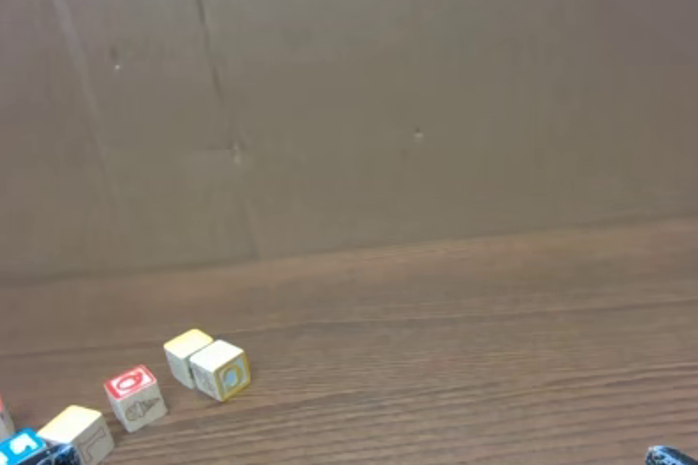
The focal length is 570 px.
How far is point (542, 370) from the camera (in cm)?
40.4
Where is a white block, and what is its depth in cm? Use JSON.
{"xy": [134, 386], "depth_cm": 40.2}
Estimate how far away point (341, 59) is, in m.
0.56
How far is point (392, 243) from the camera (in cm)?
63.5
